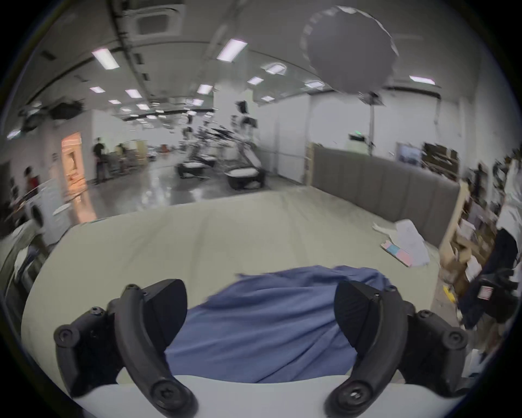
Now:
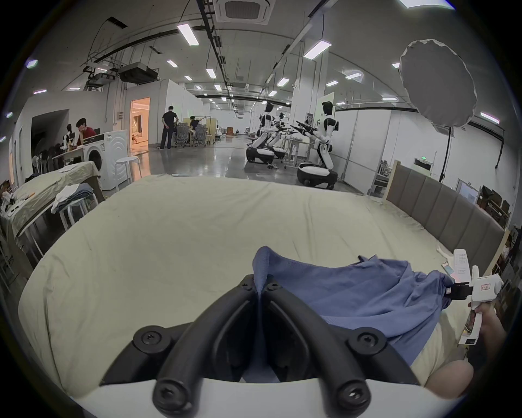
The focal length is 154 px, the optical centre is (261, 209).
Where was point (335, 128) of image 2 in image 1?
[253, 126]
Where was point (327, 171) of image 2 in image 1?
[254, 169]
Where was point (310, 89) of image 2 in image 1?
[232, 91]
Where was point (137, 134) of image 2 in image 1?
[74, 172]
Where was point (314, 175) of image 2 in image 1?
[241, 177]
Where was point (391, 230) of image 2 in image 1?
[305, 225]
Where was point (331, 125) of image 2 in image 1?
[248, 123]
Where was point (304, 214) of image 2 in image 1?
[194, 236]
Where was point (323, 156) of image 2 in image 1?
[247, 155]
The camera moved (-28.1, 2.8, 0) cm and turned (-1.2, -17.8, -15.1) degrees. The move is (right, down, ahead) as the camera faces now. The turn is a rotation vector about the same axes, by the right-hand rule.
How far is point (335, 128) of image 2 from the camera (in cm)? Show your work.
Match in image 1: (253, 126)
Lens distortion: too large to triangulate
Depth by eye ≈ 221.3 cm
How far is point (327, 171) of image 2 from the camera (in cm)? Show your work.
Match in image 1: (254, 169)
Lens distortion: too large to triangulate
Depth by eye ≈ 253.0 cm
